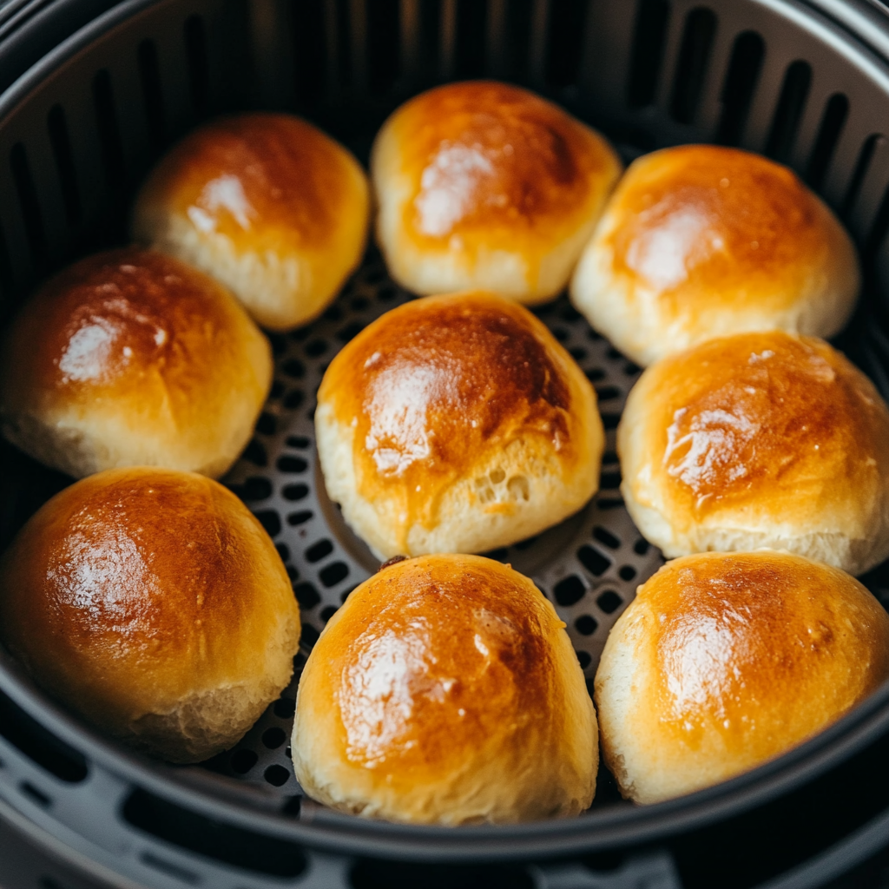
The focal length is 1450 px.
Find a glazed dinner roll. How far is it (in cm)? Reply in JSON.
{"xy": [447, 701], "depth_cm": 30.8}
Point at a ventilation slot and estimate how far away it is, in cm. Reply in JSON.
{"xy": [213, 837], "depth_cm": 27.2}
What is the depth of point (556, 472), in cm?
36.2
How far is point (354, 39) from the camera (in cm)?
42.5
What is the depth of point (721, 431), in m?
0.36
